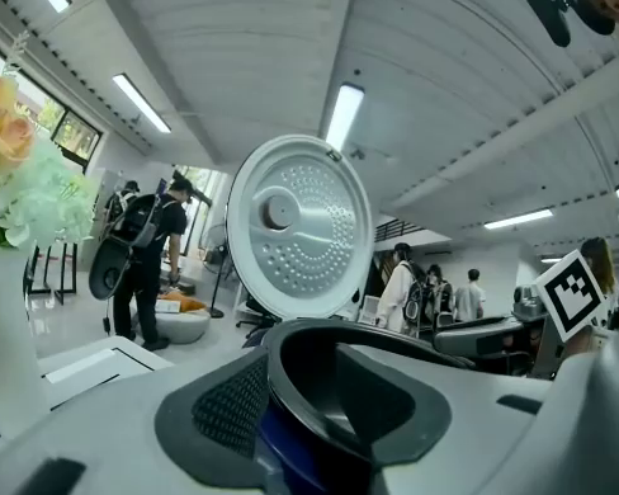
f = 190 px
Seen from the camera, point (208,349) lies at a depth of 64.5 inches.
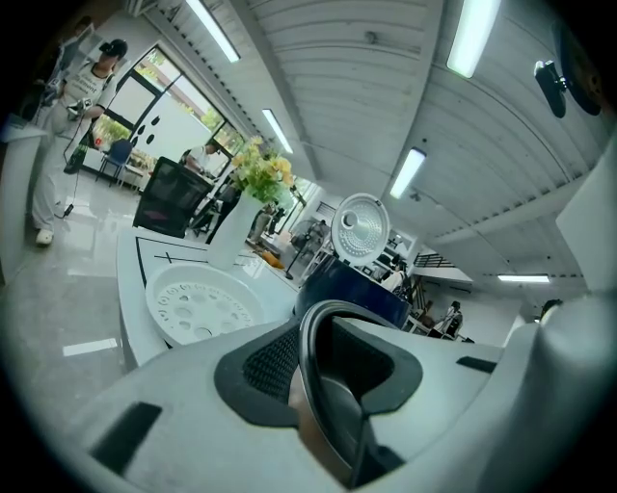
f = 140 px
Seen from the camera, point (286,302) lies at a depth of 18.2 inches.
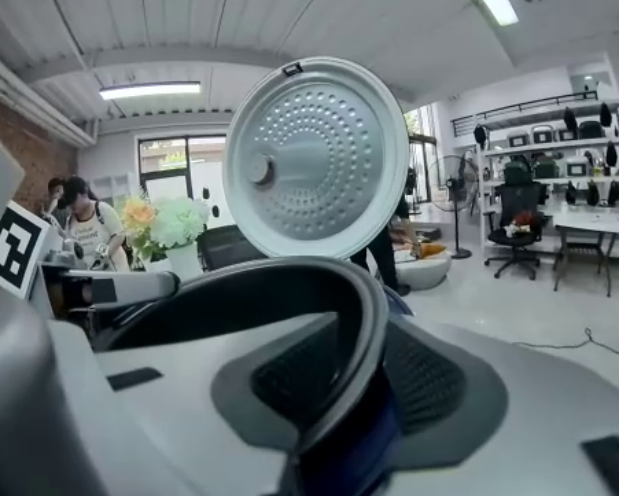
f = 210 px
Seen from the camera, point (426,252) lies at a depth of 80.7 inches.
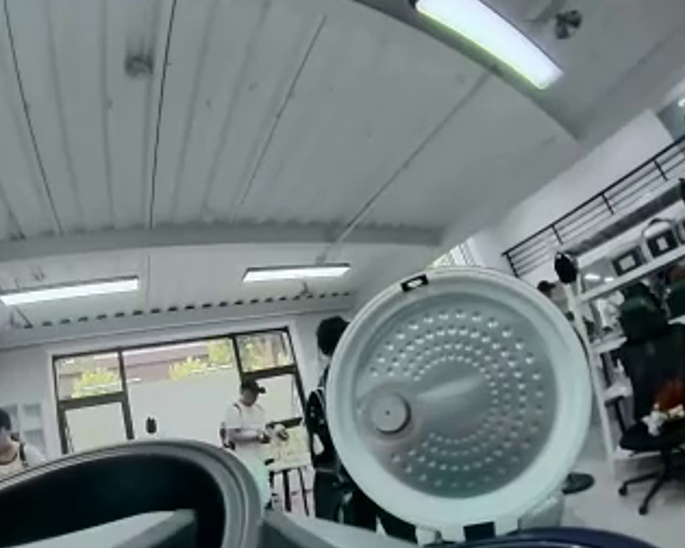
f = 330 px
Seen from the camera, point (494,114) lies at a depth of 102.4 inches.
